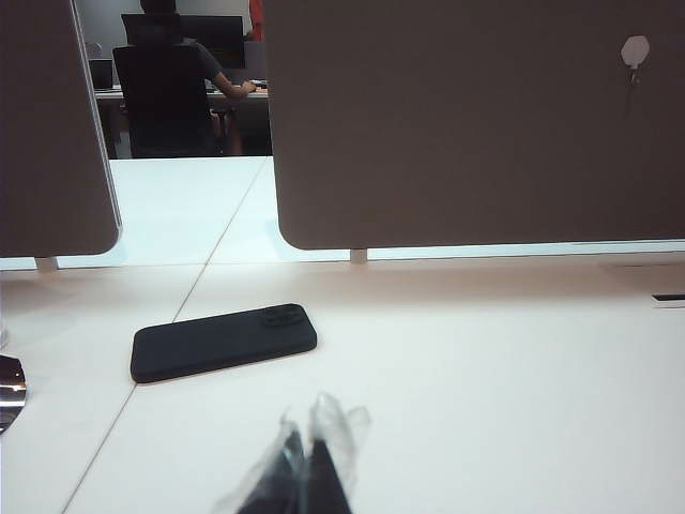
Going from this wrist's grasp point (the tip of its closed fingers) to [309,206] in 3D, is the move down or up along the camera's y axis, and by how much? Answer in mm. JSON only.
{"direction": "up", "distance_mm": 101}

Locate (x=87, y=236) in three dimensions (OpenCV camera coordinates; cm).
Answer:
(-31.9, -2.7, 59.0)

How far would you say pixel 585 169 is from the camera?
59.1 cm

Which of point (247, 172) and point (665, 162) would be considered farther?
point (247, 172)

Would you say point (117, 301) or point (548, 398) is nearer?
point (548, 398)

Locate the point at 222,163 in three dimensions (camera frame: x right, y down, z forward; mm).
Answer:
(-325, -239, 1223)

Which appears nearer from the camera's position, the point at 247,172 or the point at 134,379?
the point at 134,379

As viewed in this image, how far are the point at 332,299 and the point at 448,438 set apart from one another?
0.762 ft

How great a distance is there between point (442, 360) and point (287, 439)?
0.157 m

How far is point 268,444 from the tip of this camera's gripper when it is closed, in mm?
269

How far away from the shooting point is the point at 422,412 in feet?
1.210

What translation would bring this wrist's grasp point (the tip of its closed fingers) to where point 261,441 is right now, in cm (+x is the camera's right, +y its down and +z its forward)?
(-5.4, 9.2, 25.0)

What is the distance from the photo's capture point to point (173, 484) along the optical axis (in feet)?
1.022

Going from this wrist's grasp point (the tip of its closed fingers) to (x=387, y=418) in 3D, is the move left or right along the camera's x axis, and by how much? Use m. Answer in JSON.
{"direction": "right", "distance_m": 0.037}

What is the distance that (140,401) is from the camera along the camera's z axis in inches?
15.30

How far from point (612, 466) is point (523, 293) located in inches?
9.72

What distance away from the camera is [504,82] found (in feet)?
1.784

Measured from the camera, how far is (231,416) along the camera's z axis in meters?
0.370

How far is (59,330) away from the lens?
49.1 centimetres

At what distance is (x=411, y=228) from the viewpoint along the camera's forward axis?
24.03 inches

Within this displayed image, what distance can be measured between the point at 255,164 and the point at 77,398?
0.890m

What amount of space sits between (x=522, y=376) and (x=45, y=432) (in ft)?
1.223

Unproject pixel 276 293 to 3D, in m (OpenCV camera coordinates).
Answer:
(-0.086, 0.041, 0.556)

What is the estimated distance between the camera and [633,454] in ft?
1.075

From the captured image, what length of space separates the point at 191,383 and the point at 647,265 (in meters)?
0.551

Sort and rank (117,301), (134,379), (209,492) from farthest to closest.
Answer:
(117,301)
(134,379)
(209,492)

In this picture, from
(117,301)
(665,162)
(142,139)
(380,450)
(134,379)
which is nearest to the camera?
(380,450)
